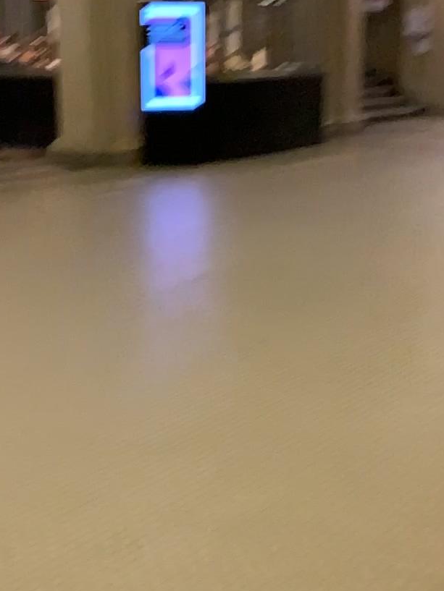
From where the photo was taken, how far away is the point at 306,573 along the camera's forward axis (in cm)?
320

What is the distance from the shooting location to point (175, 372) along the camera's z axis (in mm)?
4962

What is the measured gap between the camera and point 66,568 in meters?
3.21

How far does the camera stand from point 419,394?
466cm

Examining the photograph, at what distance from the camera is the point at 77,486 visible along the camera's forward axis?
3.77 m

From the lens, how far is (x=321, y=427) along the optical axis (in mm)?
4329
